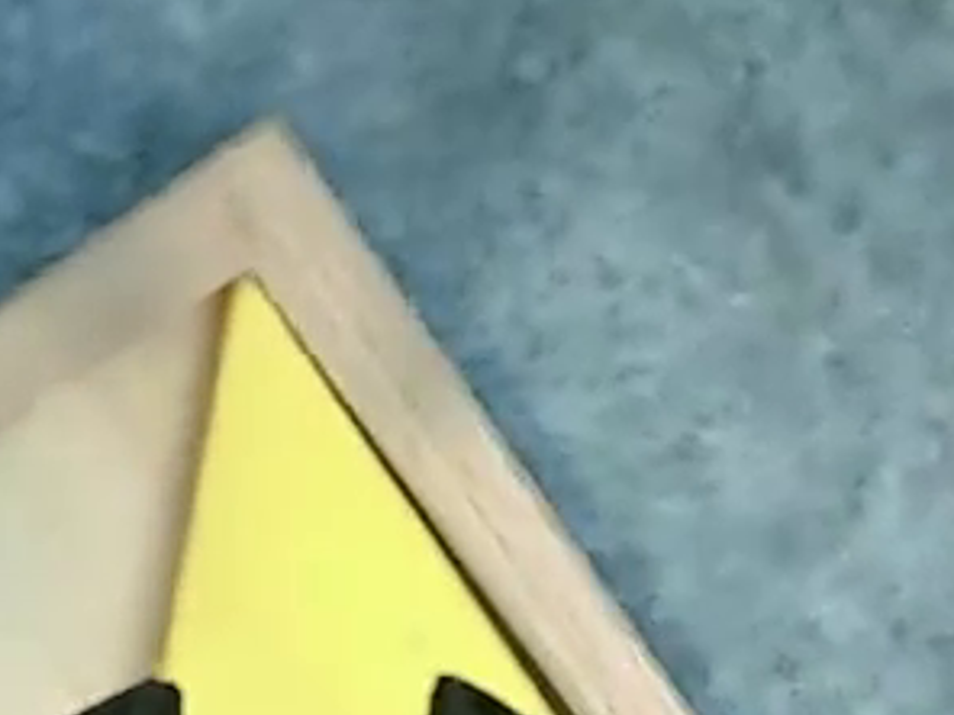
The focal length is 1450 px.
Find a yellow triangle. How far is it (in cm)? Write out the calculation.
Position in the image: (323, 610)
Edge pixels: (176, 598), (515, 660)
Size in the image = √((515 − 176)² + (660 − 598)²) = 345 px
Actual size ≈ 3.7 cm
Distance = focal length × actual size ÷ size in the image = 1450 × 3.7 ÷ 345 = 15.6 cm
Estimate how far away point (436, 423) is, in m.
0.146
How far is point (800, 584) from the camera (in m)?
0.160
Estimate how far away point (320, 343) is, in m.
0.142
